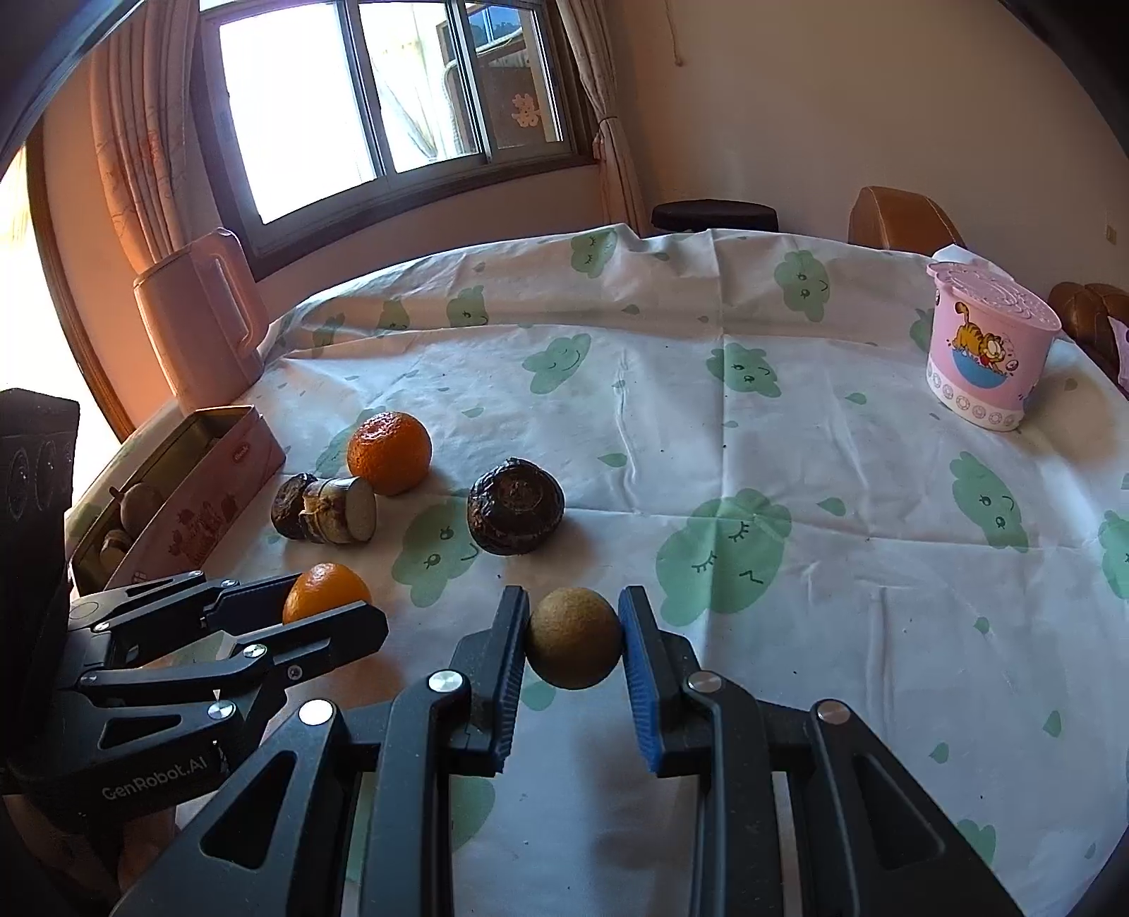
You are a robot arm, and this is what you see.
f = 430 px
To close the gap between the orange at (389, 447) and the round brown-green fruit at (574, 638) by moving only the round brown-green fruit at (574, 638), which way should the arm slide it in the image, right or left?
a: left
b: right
a: left
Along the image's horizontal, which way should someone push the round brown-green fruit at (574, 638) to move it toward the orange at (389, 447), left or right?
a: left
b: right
a: left
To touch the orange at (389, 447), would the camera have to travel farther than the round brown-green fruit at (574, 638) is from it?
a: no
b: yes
b: yes
